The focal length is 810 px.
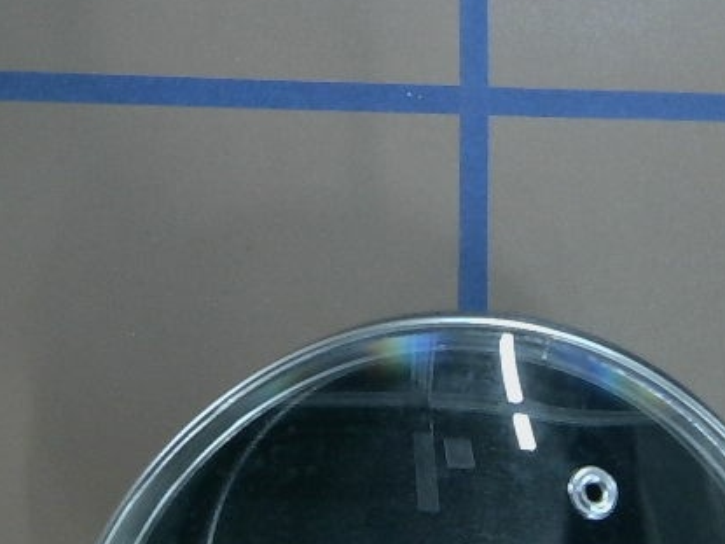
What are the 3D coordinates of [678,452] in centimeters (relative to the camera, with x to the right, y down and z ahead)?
(8.6, 4.9, 21.5)

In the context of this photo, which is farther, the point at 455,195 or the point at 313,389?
the point at 455,195

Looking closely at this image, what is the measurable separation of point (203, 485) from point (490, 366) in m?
0.082

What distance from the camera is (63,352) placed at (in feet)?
0.896

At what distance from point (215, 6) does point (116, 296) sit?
10.4cm

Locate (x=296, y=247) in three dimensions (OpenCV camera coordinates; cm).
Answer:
(-2.2, -0.8, 27.5)

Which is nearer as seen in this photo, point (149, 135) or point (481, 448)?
point (481, 448)

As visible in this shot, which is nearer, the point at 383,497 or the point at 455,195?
the point at 383,497

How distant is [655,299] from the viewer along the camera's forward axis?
0.274 metres

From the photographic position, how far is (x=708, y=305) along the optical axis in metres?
0.274

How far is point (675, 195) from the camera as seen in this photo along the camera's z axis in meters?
0.277

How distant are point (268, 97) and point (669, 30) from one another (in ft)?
0.470

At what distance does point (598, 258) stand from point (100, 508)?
185 mm

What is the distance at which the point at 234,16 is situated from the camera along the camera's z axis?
0.921 feet

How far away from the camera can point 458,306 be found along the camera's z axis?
27.6cm

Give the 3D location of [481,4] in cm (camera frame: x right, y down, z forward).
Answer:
(4.2, -9.3, 28.1)

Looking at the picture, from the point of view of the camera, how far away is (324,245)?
0.276m

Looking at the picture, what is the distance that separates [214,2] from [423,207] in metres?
0.100

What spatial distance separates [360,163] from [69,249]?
0.101 meters

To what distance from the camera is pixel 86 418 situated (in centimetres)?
27.1

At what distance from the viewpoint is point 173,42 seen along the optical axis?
280mm
